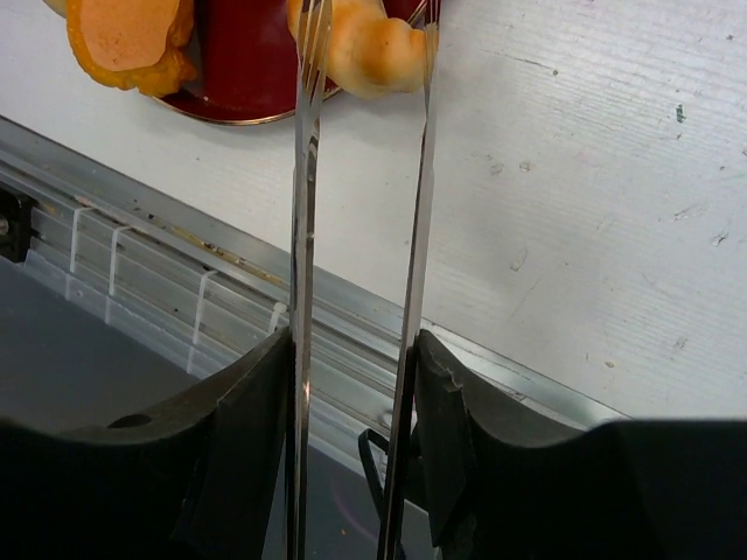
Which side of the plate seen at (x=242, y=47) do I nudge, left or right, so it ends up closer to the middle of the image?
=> left
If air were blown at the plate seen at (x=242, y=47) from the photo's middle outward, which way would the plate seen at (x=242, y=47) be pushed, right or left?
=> left
